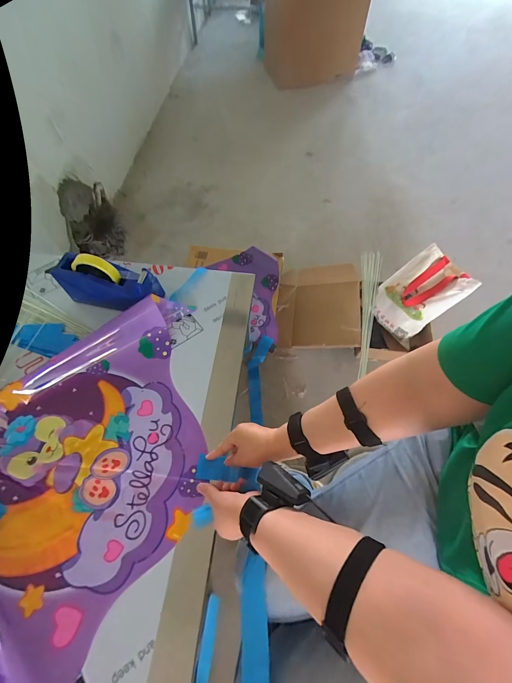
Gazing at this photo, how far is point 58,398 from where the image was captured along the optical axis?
0.557m

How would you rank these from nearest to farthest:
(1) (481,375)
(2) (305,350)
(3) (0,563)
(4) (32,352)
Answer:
(1) (481,375) < (3) (0,563) < (4) (32,352) < (2) (305,350)

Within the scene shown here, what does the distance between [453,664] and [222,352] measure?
0.620 meters

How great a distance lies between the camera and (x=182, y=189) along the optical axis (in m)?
1.476

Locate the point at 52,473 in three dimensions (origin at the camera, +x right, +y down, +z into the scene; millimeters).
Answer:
(-349, 226, 489)

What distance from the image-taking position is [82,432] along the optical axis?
52.6cm

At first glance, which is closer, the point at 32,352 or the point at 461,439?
the point at 461,439

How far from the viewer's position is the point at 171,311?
2.075 feet

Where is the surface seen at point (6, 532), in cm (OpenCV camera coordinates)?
(-39.6, 30.3, 45.2)

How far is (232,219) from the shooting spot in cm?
128.9

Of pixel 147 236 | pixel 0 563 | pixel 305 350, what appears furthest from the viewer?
pixel 147 236

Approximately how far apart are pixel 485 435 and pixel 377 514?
0.210 metres

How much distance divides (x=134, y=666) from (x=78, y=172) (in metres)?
1.490

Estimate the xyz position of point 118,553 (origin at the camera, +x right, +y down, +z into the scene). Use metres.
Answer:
(-0.214, 0.329, 0.443)

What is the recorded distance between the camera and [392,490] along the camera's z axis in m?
0.407

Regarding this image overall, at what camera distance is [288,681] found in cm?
34.9

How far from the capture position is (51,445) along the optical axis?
518 millimetres

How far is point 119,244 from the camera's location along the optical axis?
1290mm

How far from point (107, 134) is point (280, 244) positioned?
111.5 centimetres

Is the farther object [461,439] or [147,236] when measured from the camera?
[147,236]

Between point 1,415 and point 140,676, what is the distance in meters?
0.475

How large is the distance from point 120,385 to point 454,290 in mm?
1094

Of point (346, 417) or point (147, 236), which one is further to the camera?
point (147, 236)
